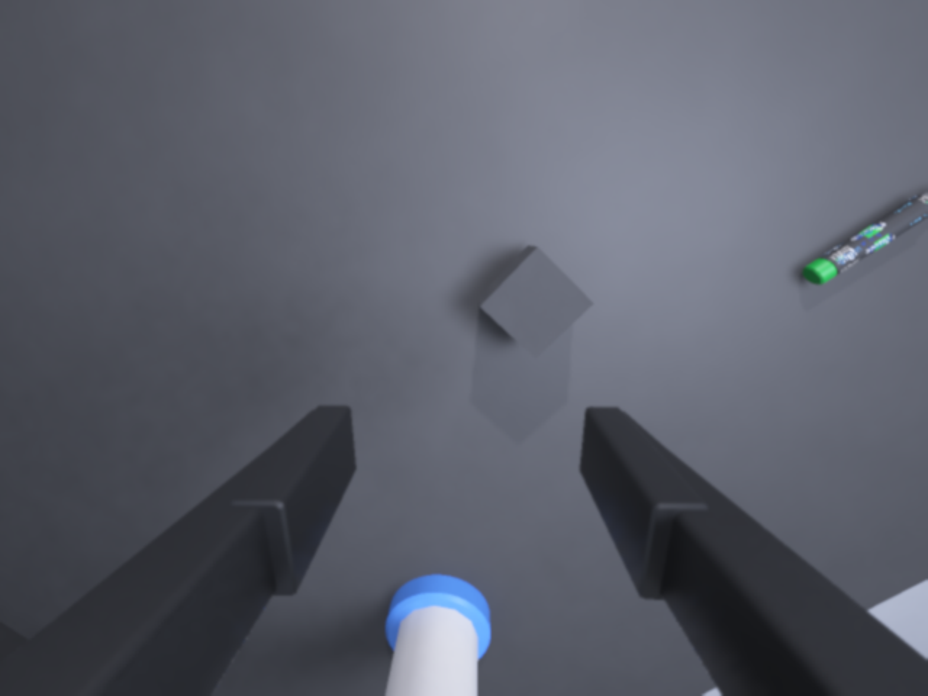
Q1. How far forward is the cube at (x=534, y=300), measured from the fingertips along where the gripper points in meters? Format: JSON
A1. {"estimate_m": 0.118}

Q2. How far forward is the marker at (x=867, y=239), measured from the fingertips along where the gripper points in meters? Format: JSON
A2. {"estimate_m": 0.144}

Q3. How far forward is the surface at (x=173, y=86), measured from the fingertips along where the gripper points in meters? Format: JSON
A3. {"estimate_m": 0.170}

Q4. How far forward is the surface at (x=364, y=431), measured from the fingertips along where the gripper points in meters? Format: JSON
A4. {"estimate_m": 0.167}

